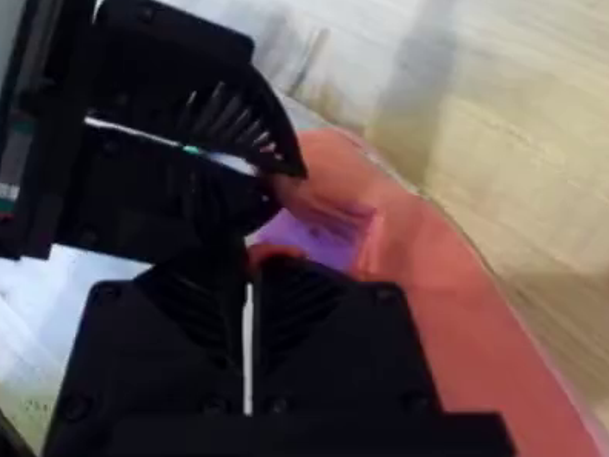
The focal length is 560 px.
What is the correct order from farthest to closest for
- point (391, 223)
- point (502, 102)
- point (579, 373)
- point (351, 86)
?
point (351, 86)
point (502, 102)
point (579, 373)
point (391, 223)

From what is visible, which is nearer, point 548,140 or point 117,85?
point 117,85

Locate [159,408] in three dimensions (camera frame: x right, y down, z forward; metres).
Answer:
(-0.033, 0.040, 0.125)

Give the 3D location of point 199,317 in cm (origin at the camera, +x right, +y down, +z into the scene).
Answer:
(-3.0, 2.5, 15.8)

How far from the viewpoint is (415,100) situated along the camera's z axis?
310 millimetres

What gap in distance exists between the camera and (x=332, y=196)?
236mm

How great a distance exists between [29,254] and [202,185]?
66mm

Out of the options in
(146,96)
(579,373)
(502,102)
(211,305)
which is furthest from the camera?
(502,102)

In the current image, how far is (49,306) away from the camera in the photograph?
372 mm

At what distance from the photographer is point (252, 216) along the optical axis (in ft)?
0.729

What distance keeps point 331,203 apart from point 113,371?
4.90 inches

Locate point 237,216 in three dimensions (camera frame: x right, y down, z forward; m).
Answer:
(-0.026, -0.005, 0.215)

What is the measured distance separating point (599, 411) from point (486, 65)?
0.172 meters

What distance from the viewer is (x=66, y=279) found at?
1.215 ft

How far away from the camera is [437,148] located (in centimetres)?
30.3

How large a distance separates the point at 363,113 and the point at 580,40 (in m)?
0.109

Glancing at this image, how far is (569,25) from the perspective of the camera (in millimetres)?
290

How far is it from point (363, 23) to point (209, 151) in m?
0.159

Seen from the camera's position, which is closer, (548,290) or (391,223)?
(391,223)

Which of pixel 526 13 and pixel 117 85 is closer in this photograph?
pixel 117 85

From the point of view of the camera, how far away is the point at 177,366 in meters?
0.137

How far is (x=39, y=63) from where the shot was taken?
15.2 cm
